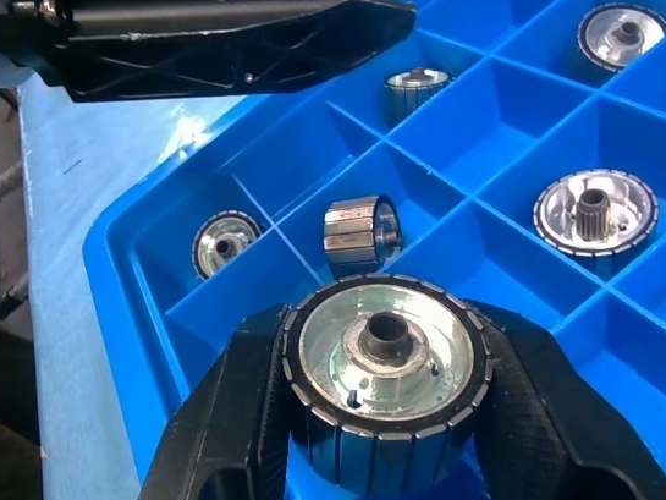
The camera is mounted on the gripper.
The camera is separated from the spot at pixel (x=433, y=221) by 196 millimeters.
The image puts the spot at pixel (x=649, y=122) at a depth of 155 millimeters.
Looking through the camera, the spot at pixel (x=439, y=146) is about 207 millimeters away.
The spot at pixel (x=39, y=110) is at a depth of 506 millimeters.
